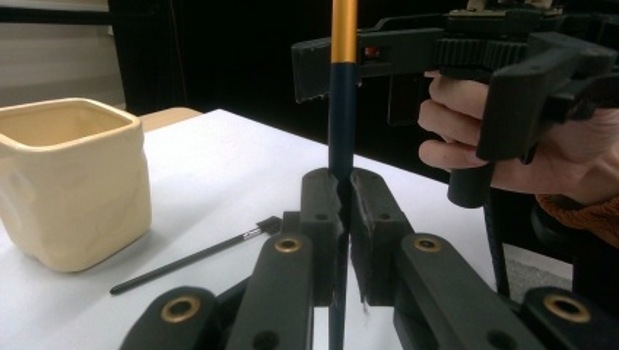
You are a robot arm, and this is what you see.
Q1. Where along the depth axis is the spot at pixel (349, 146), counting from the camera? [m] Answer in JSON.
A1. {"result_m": 0.087}

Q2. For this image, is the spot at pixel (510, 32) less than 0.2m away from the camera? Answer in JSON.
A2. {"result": true}

